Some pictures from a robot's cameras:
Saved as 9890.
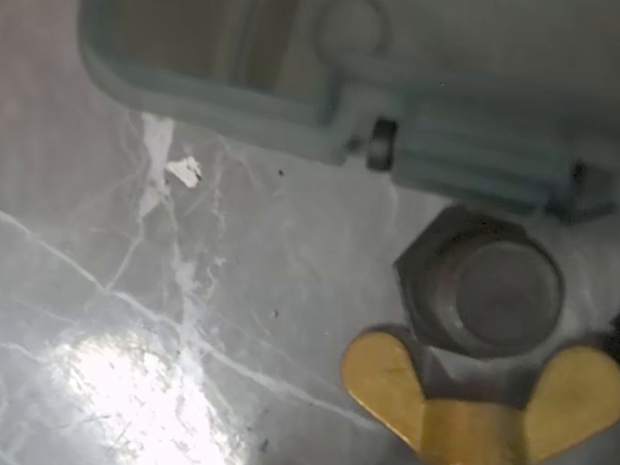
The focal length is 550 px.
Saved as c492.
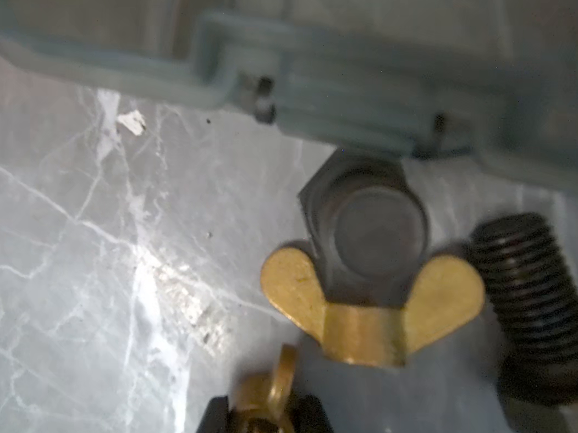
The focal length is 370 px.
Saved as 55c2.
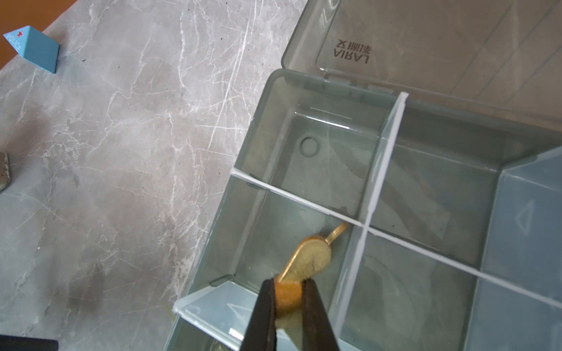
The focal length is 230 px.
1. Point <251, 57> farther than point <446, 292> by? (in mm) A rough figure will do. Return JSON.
{"estimate_mm": 66}
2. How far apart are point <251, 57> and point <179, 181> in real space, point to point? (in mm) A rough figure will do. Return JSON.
{"estimate_mm": 119}
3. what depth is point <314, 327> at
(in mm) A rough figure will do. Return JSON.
{"estimate_mm": 69}
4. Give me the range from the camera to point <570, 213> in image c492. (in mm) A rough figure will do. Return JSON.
{"estimate_mm": 88}
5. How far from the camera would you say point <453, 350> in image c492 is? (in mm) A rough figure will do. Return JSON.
{"estimate_mm": 95}
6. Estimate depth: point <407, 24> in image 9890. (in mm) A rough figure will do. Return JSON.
{"estimate_mm": 112}
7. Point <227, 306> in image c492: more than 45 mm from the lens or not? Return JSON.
{"estimate": true}
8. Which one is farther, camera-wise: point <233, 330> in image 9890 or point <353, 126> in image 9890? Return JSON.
{"estimate": "point <233, 330> in image 9890"}
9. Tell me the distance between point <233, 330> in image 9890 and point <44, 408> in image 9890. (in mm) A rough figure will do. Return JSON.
{"estimate_mm": 50}
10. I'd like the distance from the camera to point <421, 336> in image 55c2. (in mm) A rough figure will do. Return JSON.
{"estimate_mm": 133}
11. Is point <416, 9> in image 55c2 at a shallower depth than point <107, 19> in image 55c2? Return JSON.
{"estimate": true}
